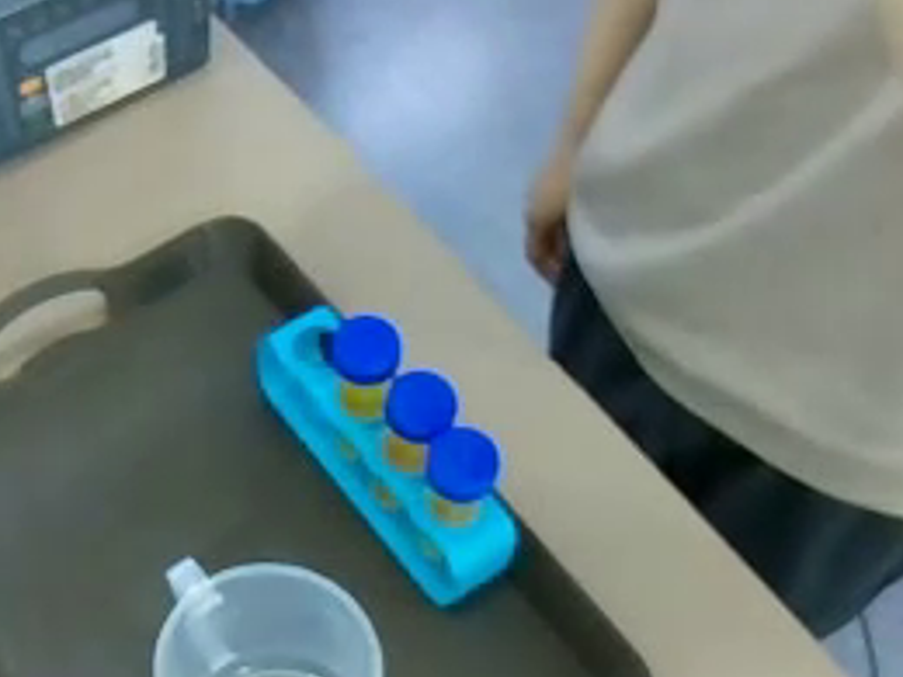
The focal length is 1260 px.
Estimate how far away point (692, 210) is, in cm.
68.9
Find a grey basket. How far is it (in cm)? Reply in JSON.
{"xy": [95, 19], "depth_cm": 75.5}
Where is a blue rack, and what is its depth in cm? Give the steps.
Position in the image: (449, 564)
Opposite edges: (283, 327), (489, 580)
Size in pixels = √((489 − 283)² + (580 − 327)²) = 326 px
Actual size ≈ 17.3 cm
Depth = focal length × actual size ÷ size in pixels = 1260 × 17.3 ÷ 326 = 66.9 cm
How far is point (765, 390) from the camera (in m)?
0.71
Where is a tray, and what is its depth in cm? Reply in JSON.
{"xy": [32, 494], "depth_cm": 68.3}
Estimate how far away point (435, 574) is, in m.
0.65
